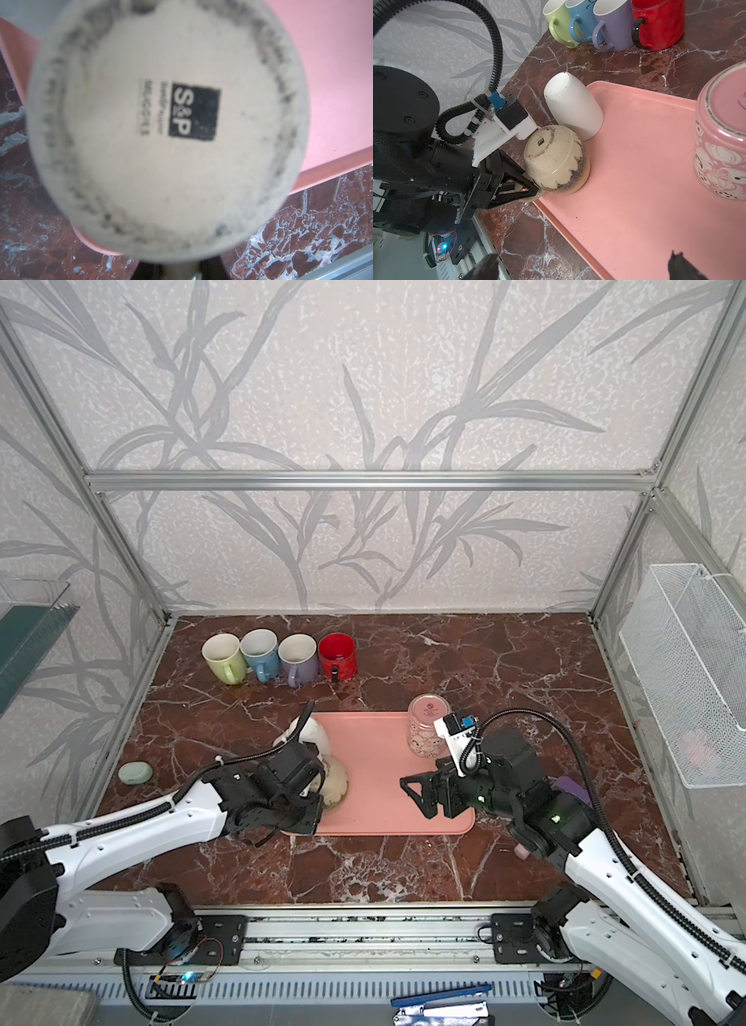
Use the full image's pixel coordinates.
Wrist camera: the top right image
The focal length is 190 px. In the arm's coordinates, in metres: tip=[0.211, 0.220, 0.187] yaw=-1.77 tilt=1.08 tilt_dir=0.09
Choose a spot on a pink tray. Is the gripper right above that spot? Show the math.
Pink tray: at (624, 218)
Spot straight below the gripper: (650, 272)
Offset right in the image ≈ -0.024 m
Offset up in the image ≈ 0.062 m
Image right, in the arm's axes = (cos(yaw), sin(yaw)) = (cos(-1.77), sin(-1.77)) = (-0.198, -0.980)
Image up, in the arm's axes = (-sin(yaw), cos(yaw)) = (0.980, -0.198)
Move = offset right × image right + offset up × image up = -0.024 × (-0.198, -0.980) + 0.062 × (0.980, -0.198) = (0.066, 0.011) m
Goal = tip + move = (0.211, 0.220) + (0.066, 0.011) = (0.277, 0.231) m
Length of the move = √(0.066² + 0.011²) = 0.067 m
Lined up (within 0.02 m)? 0.067 ≥ 0.02, so no
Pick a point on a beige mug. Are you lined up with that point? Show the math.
Beige mug: at (555, 157)
Spot straight below the gripper: (650, 272)
Offset right in the image ≈ -0.094 m
Offset up in the image ≈ 0.131 m
Image right, in the arm's axes = (cos(yaw), sin(yaw)) = (cos(-1.77), sin(-1.77)) = (-0.198, -0.980)
Image up, in the arm's axes = (-sin(yaw), cos(yaw)) = (0.980, -0.198)
Move = offset right × image right + offset up × image up = -0.094 × (-0.198, -0.980) + 0.131 × (0.980, -0.198) = (0.147, 0.066) m
Goal = tip + move = (0.211, 0.220) + (0.147, 0.066) = (0.358, 0.286) m
Length of the move = √(0.147² + 0.066²) = 0.161 m
Lined up (within 0.02 m)? 0.161 ≥ 0.02, so no
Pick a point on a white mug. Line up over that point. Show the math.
White mug: at (572, 110)
Spot straight below the gripper: (650, 272)
Offset right in the image ≈ -0.073 m
Offset up in the image ≈ 0.214 m
Image right, in the arm's axes = (cos(yaw), sin(yaw)) = (cos(-1.77), sin(-1.77)) = (-0.198, -0.980)
Image up, in the arm's axes = (-sin(yaw), cos(yaw)) = (0.980, -0.198)
Move = offset right × image right + offset up × image up = -0.073 × (-0.198, -0.980) + 0.214 × (0.980, -0.198) = (0.224, 0.029) m
Goal = tip + move = (0.211, 0.220) + (0.224, 0.029) = (0.435, 0.249) m
Length of the move = √(0.224² + 0.029²) = 0.226 m
Lined up already (within 0.02 m)? 0.226 ≥ 0.02, so no
